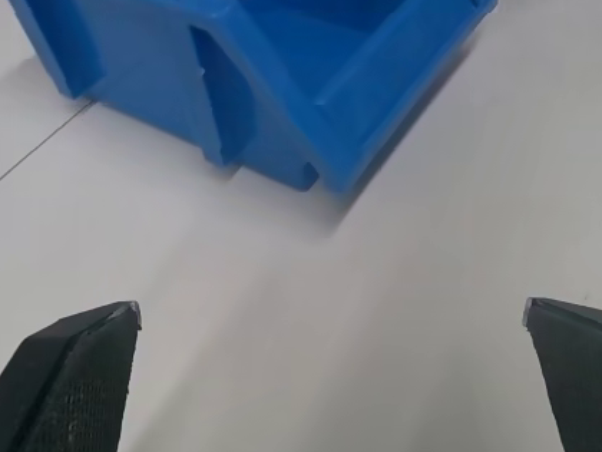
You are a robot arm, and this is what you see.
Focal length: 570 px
From the camera's point of view, is the point at (596, 372) more than 38 mm away?
Yes
I'm trying to tell which is farther from the camera, the point at (429, 325) or the point at (409, 184).
The point at (409, 184)
Would you say the point at (328, 296) sits under 90 mm away from the camera?
No
